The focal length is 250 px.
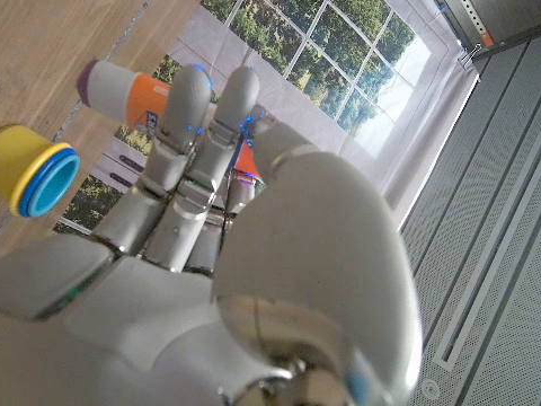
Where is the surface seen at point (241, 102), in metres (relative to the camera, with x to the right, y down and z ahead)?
(-0.012, -0.038, 0.104)

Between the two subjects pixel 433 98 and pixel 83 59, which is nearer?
pixel 83 59

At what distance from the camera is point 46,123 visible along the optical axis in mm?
286

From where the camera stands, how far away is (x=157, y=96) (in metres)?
0.12

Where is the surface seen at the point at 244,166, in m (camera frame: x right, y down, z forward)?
(-0.015, -0.018, 0.136)

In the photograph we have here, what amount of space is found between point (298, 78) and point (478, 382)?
1.27 m

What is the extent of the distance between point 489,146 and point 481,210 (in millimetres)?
386

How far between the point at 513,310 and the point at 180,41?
149.6 centimetres

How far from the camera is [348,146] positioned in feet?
2.69

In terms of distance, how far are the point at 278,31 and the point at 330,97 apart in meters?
0.23

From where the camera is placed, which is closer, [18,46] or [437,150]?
[18,46]

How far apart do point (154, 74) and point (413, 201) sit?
0.87m

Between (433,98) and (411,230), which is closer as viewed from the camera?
(433,98)

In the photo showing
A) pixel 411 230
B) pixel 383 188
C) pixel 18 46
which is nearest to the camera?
pixel 18 46

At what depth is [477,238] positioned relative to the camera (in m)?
1.32

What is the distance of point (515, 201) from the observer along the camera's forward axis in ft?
4.20

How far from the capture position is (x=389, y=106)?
86.2 cm

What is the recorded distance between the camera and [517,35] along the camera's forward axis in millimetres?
1720

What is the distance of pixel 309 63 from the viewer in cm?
75.3

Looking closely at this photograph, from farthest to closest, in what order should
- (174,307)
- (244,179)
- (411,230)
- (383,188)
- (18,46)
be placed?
(411,230) > (383,188) > (18,46) > (244,179) > (174,307)

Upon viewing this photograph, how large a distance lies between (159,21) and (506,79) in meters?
2.06

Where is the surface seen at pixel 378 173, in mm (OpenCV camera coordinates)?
(350, -89, 869)

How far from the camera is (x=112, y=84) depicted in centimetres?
11.2
